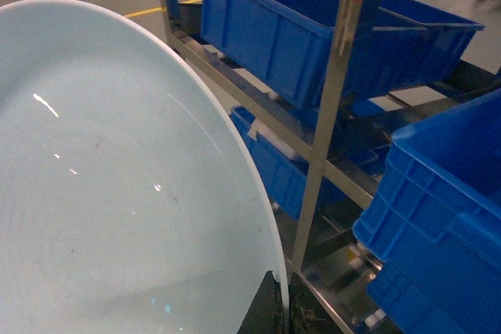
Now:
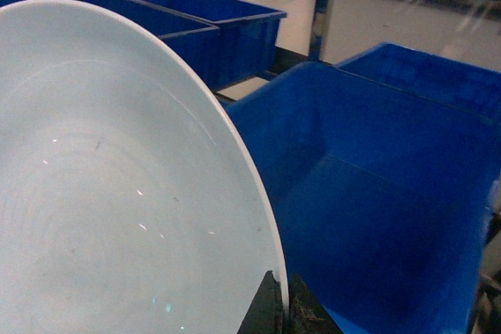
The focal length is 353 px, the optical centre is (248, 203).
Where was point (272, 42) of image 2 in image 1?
[459, 54]
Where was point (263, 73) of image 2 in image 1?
[433, 84]
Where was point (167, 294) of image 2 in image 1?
moved
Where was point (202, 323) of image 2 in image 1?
moved
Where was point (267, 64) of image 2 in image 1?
[445, 75]
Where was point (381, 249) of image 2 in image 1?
out of view
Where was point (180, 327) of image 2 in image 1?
moved
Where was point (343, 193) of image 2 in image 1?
out of view
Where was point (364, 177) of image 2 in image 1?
out of view
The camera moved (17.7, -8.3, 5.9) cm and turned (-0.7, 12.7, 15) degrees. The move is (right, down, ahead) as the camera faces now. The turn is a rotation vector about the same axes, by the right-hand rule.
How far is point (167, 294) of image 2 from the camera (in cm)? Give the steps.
Match in image 1: it moved, so can't triangulate
Depth ≈ 12.1 cm
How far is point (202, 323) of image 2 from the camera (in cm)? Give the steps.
Match in image 1: it moved, so can't triangulate
Depth ≈ 11.5 cm
